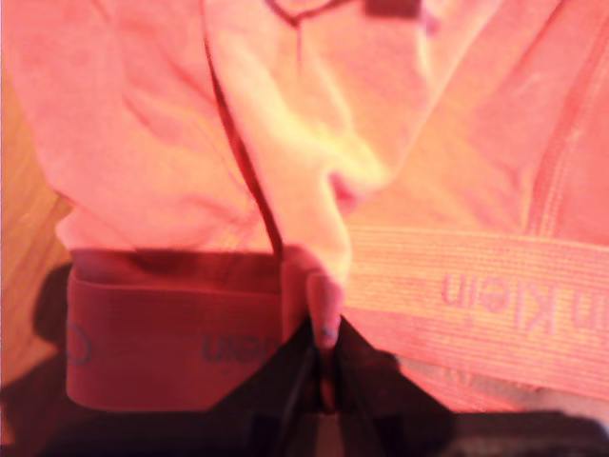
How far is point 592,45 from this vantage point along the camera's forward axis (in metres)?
0.128

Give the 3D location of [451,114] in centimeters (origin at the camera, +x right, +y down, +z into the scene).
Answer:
(4.1, -3.7, 12.9)

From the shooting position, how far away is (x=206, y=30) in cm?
12.3

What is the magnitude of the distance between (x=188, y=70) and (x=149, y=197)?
3.8 centimetres

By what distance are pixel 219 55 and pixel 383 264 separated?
7.6cm

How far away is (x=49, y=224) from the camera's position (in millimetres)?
129

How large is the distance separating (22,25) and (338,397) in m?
0.134

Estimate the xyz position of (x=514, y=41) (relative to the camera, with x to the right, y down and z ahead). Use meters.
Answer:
(0.058, -0.057, 0.127)

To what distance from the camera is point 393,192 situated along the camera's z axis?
0.127 meters

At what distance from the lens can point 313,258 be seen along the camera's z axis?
0.391 ft

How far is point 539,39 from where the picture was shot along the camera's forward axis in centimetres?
12.7

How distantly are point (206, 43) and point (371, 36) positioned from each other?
0.047m

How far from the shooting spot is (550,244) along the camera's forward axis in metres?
0.128

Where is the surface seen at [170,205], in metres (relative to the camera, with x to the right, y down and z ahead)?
(-0.042, -0.009, 0.126)

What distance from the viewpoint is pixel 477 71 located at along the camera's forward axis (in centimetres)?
12.7

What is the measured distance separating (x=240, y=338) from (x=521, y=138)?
10.3 cm

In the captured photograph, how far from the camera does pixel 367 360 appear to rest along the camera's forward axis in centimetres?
9.9
